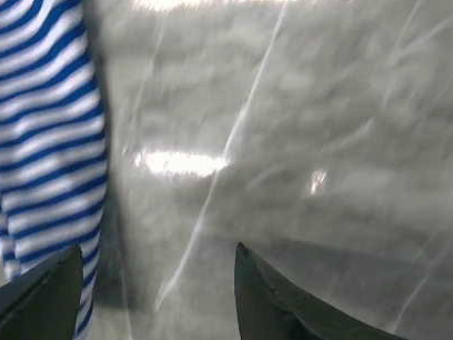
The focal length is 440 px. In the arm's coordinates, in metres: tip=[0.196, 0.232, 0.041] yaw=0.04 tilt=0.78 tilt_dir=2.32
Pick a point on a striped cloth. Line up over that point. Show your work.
Striped cloth: at (1, 67)
Going straight down, the gripper lands at: (200, 230)
Gap right in the image ≈ -0.087 m
Gap up in the image ≈ 0.062 m
Image right, in the arm's axes = (cos(yaw), sin(yaw)) = (cos(0.04), sin(0.04)) = (0.999, 0.040)
Image up, in the arm's axes = (-sin(yaw), cos(yaw)) = (-0.040, 0.999)
Move = gap right × image right + gap up × image up = -0.087 × (0.999, 0.040) + 0.062 × (-0.040, 0.999) = (-0.089, 0.058) m
Target = tip + move = (0.196, 0.232) + (-0.089, 0.058) = (0.107, 0.290) m
Distance to move = √((-0.089)² + 0.058²) = 0.106 m
Lined up before moving (within 0.02 m)? 0.106 ≥ 0.02, so no
